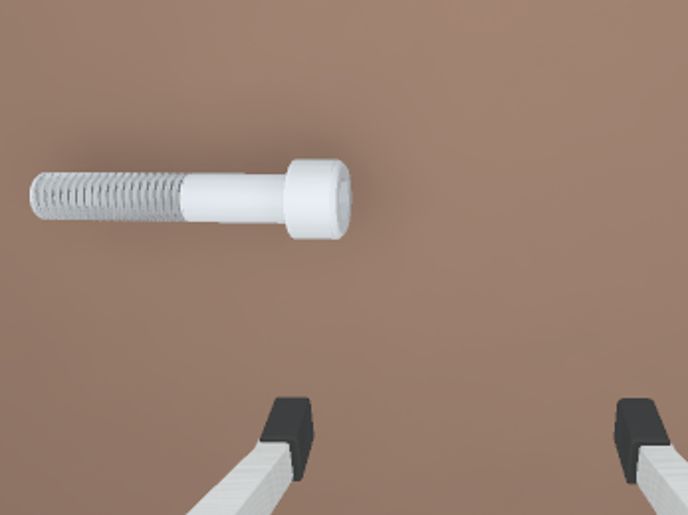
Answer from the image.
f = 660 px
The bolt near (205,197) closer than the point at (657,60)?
nope

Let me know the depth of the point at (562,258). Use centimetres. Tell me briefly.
Seen from the camera, the point at (562,258) lies at a depth of 26.8 centimetres.

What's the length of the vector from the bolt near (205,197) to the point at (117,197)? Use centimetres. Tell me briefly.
The straight-line distance between the bolt near (205,197) and the point at (117,197) is 3.6 centimetres.

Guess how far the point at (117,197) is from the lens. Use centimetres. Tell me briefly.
Seen from the camera, the point at (117,197) lies at a depth of 27.1 centimetres.

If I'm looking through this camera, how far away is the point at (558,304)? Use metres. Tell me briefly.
From the viewpoint of this photo, the point at (558,304) is 0.279 metres away.

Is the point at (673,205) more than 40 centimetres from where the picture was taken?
nope

